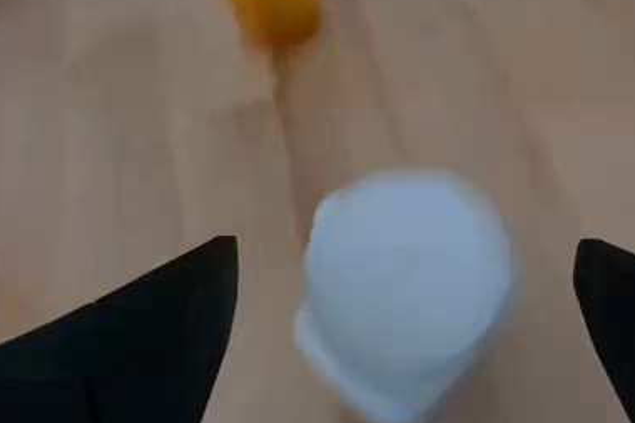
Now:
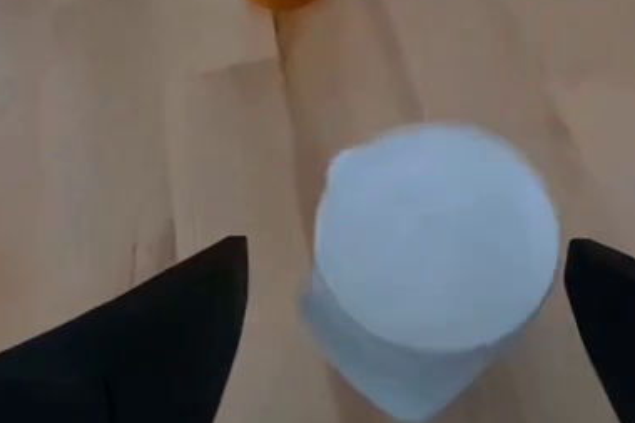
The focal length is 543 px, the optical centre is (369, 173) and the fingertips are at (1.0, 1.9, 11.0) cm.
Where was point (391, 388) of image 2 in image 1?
[378, 397]
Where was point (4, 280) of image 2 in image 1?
[30, 313]
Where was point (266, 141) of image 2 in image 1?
[266, 175]
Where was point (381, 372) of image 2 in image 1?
[370, 382]
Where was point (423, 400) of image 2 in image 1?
[405, 408]
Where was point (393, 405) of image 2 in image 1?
[380, 414]
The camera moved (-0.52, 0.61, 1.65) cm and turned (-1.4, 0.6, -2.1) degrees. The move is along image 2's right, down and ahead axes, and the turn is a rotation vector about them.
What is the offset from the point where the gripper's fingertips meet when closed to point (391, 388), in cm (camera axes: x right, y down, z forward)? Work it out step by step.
Match in image 1: (378, 397)
Lens distortion: small
With the camera's turn undone = (378, 397) rotated by (1.4, -0.6, 2.1) degrees = (364, 382)
Shift in x = 364 - 391 = -27 px
Pixels from centre = 364 - 369 = -5 px
Depth = (focal length * move right - pixels from centre * move ahead) / shift = (543 * (-0.52) - (-5) * 1.65) / (-27) = (-282.36 - (-8.25)) / (-27) = -274.11 / (-27) = 10.2 cm
Right of the camera = (x - centre x) * depth / focal length = (391 - 369) * 10.2 / 543 = 0.4 cm
Down from the camera = (y - centre y) * depth / focal length = (388 - 173) * 10.2 / 543 = 4.0 cm
From the fingertips = (right, down, depth) - fingertips = (0.4, 4.0, 10.2) - (1.0, 1.9, 11.0) = (-0.6, 2.1, -0.8) cm
Between the fingers? maybe
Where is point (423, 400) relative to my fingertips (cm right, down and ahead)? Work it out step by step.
Match in image 1: (405, 408)
Lens distortion: small
With the camera's turn undone = (405, 408) rotated by (1.4, -0.6, 2.1) degrees = (391, 393)
Shift in x = 391 - 423 = -32 px
Pixels from centre = 391 - 369 = 22 px
Depth = (focal length * move right - pixels from centre * move ahead) / shift = (543 * (-0.52) - 22 * 1.65) / (-32) = (-282.36 - 36.3) / (-32) = -318.66 / (-32) = 10.0 cm
Right of the camera = (x - centre x) * depth / focal length = (423 - 369) * 10.0 / 543 = 1.0 cm
Down from the camera = (y - centre y) * depth / focal length = (400 - 173) * 10.0 / 543 = 4.2 cm
From the fingertips = (right, down, depth) - fingertips = (1.0, 4.2, 10.0) - (1.0, 1.9, 11.0) = (0.0, 2.3, -1.0) cm
Between the fingers? maybe
